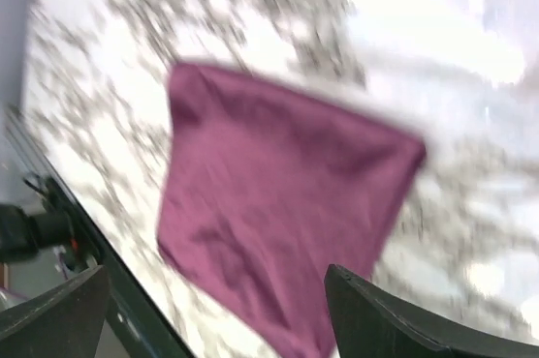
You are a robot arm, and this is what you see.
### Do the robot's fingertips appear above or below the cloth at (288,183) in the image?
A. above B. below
B

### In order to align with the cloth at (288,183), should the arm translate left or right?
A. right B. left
A

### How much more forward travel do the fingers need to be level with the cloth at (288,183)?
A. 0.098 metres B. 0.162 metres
B

